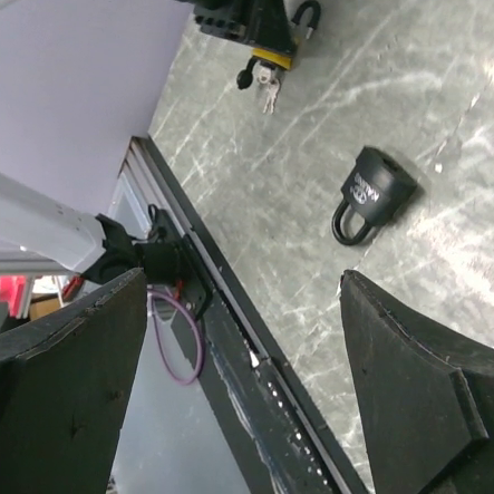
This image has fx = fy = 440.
### Measuring each object's horizontal distance from the right edge of the image, which is closer, the silver key at <274, 86> or the black padlock?
The black padlock

### Coming at the black padlock from the same side as the silver key at <274, 86>: is that the right or left in the camera image?
Left

### If the items were listed from top to bottom as they appear in the image, would the silver key at <274, 86> come after the black padlock?
No

